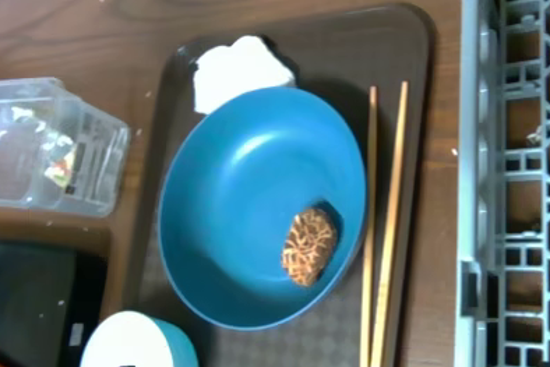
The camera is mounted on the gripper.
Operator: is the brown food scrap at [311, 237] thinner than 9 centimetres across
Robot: Yes.
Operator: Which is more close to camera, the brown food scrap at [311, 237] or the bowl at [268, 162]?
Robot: The brown food scrap.
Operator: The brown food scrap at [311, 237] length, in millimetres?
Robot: 62 millimetres, roughly.
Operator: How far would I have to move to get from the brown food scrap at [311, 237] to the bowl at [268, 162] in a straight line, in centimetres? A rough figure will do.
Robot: 10 centimetres
